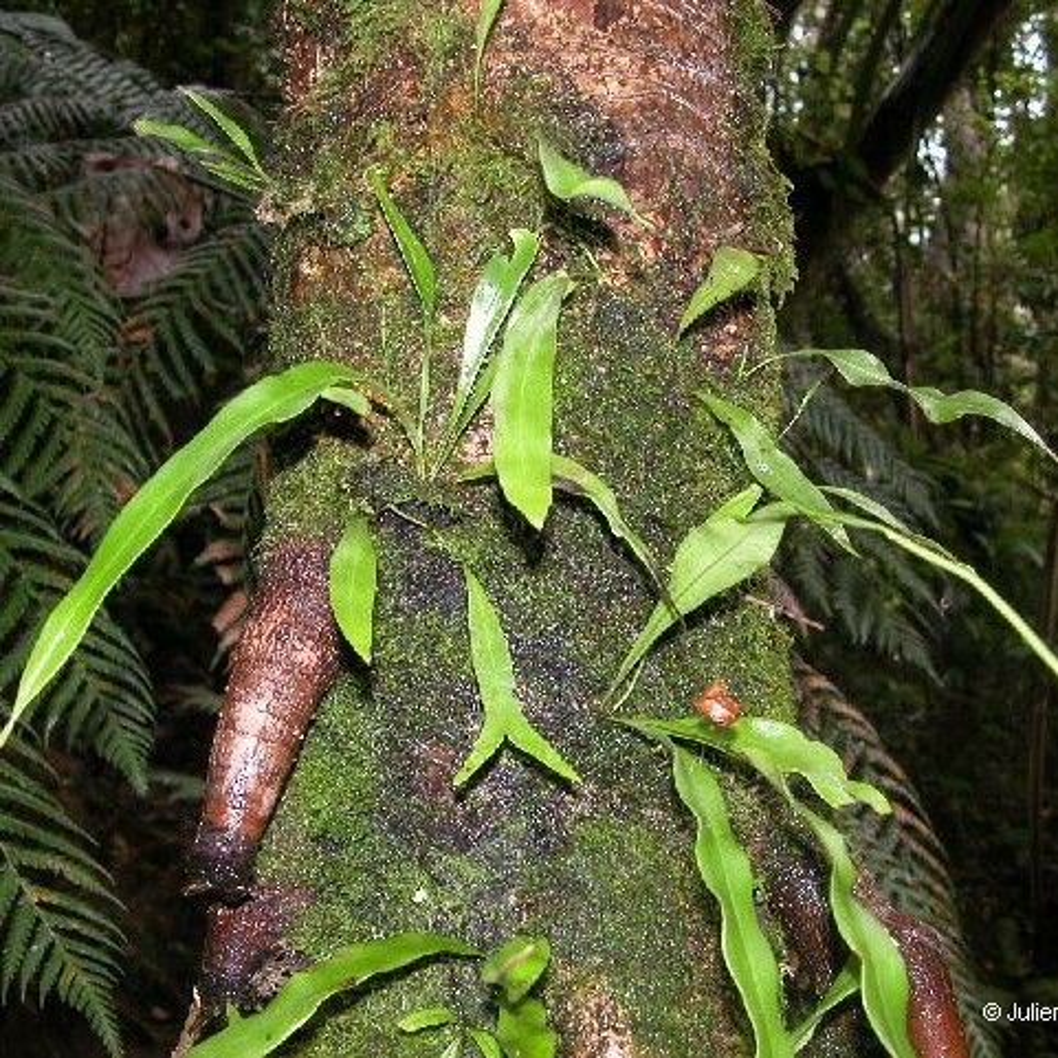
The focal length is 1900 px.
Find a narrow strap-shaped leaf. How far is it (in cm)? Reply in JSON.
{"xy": [733, 905], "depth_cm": 72.3}
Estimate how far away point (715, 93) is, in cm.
83.8
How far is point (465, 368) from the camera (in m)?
0.775
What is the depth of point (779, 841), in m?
0.815
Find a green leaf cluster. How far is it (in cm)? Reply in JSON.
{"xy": [210, 150], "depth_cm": 88.8}
